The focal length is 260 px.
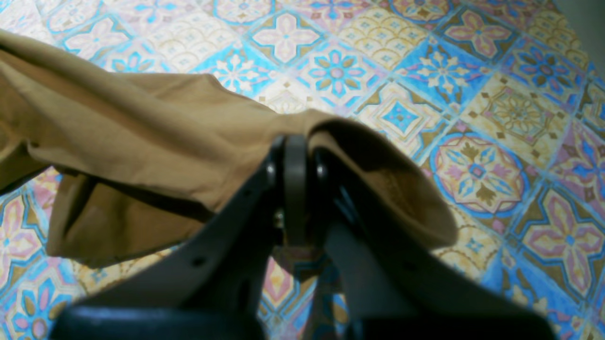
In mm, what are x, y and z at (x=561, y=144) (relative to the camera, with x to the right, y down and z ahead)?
(264, -27, 260)

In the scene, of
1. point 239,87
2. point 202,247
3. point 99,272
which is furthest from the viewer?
point 239,87

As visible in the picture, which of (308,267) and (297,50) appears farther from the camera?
(297,50)

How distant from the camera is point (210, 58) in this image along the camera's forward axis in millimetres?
305

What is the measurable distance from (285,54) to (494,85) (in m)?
0.240

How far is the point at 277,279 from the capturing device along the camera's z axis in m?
0.208

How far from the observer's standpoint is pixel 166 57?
306 mm

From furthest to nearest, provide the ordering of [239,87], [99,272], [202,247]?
[239,87] → [99,272] → [202,247]

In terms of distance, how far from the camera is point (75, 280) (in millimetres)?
203

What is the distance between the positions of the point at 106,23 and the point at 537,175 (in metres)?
0.522

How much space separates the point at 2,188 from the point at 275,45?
306mm

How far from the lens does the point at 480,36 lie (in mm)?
323

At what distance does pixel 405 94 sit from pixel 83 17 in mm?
420

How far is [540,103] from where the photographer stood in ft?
0.921

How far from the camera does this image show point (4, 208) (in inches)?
9.05

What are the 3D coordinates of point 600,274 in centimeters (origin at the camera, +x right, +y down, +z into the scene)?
(24.7, 8.6, 20.9)

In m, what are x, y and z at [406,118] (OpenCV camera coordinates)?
(0.109, -0.055, 0.270)

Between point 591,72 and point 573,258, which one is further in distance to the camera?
point 591,72

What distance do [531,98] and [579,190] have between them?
0.349 ft

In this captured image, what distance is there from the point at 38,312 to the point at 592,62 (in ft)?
2.043

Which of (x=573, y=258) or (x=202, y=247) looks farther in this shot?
(x=573, y=258)

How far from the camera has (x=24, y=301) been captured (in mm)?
202

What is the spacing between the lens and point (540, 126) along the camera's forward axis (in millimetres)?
267
